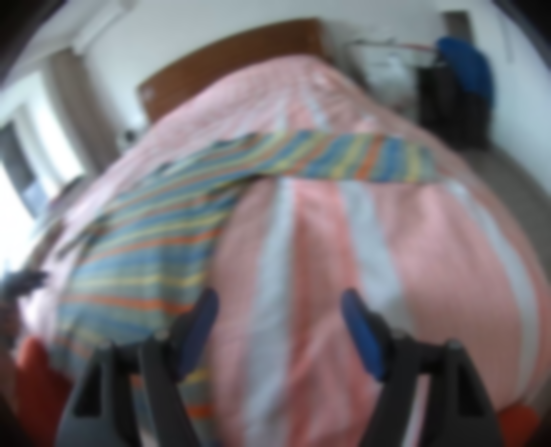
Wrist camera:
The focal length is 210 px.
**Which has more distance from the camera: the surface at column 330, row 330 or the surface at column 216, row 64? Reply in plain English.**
Comparing the surface at column 216, row 64 with the surface at column 330, row 330, the object at greater depth is the surface at column 216, row 64.

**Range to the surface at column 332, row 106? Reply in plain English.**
The z-distance from the camera to the surface at column 332, row 106 is 0.458 m.

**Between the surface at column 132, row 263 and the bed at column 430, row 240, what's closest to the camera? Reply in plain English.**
Out of the surface at column 132, row 263 and the bed at column 430, row 240, closest to the camera is the bed at column 430, row 240.

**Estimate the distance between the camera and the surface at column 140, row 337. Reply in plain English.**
The surface at column 140, row 337 appears at a camera distance of 0.152 m.

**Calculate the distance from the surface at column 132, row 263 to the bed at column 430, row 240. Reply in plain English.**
The Euclidean distance from the surface at column 132, row 263 to the bed at column 430, row 240 measures 0.335 m.

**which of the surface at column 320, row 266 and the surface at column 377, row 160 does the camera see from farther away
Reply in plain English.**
Measured from the camera, the farther of the surface at column 320, row 266 and the surface at column 377, row 160 is the surface at column 377, row 160.

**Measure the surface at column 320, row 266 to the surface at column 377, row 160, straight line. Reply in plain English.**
The distance separating the surface at column 320, row 266 and the surface at column 377, row 160 is roughly 0.176 m.

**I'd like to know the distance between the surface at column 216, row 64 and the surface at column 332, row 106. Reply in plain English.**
In the real scene, the surface at column 216, row 64 and the surface at column 332, row 106 are separated by 1.715 m, point to point.

